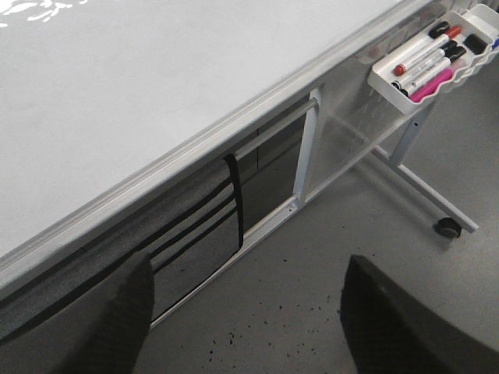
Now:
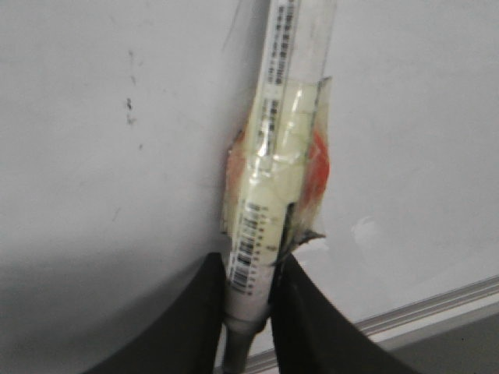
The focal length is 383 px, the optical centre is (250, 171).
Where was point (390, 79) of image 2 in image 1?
[90, 30]
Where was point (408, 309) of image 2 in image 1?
[170, 149]
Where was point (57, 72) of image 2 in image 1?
out of view
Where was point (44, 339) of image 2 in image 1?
out of view
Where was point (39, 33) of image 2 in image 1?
out of view
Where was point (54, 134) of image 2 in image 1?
out of view
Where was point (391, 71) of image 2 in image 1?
[88, 26]
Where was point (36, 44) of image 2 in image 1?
out of view
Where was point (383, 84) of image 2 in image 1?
[88, 33]
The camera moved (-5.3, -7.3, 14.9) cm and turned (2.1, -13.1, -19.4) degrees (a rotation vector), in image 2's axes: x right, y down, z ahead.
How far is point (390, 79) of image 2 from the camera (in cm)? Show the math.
Same point in image 1: (90, 30)
Lens distortion: small
Without the rotation = (90, 30) rotated by (-2.1, 13.1, 19.4) degrees = (234, 24)
Shift in x = 234 - 390 = -156 px
Pixels from centre = 234 - 250 = -16 px
Depth = (focal length × move right - pixels from centre × move ahead) / shift = (383 × (-5.3) - (-16) × 14.9) / (-156) = (-2029.9 - (-238.4)) / (-156) = -1791.5 / (-156) = 11.5 cm
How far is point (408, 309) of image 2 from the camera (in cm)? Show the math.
Same point in image 1: (170, 149)
Lens distortion: small
Without the rotation = (170, 149) rotated by (-2.1, 13.1, 19.4) degrees = (266, 153)
Shift in y = 153 - 309 = -156 px
Pixels from centre = 153 - 171 = -18 px
Depth = (focal length × move down - pixels from centre × move ahead) / shift = (383 × (-7.3) - (-18) × 14.9) / (-156) = (-2795.9 - (-268.2)) / (-156) = -2527.7 / (-156) = 16.2 cm
